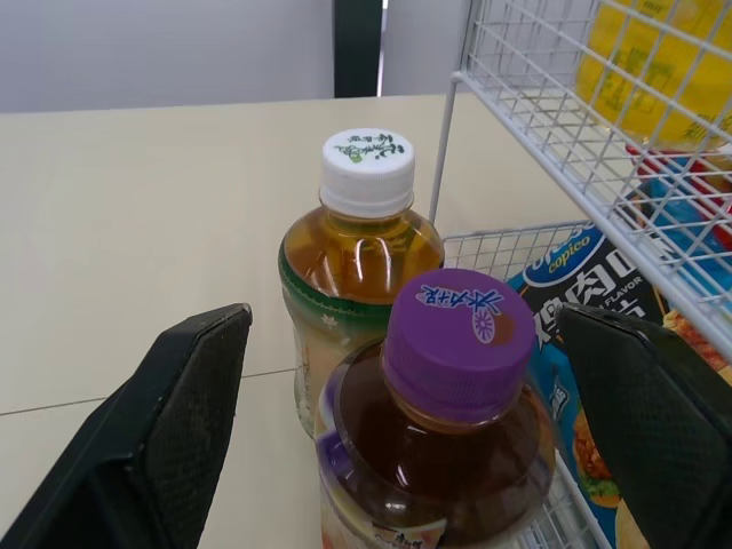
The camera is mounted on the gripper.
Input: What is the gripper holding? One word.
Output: Nothing
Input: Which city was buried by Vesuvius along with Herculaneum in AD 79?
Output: Pompeii was buried by the eruption of Vesuvius in AD 79.
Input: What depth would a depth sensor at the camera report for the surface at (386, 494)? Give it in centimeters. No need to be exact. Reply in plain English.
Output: From the viewpoint of this photo, the surface at (386, 494) is 9 cm away.
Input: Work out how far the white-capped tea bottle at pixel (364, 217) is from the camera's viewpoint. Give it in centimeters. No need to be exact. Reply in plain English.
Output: The z-distance from the camera to the white-capped tea bottle at pixel (364, 217) is 14 cm.
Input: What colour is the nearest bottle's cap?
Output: The nearest bottle's cap is purple.
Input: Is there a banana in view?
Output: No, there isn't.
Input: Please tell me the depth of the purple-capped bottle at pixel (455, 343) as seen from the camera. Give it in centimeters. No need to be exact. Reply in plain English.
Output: Along the camera's viewing axis, the purple-capped bottle at pixel (455, 343) is 8 cm out.
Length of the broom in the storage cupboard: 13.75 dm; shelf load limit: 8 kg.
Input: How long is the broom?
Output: The broom is 13.75 dm long.
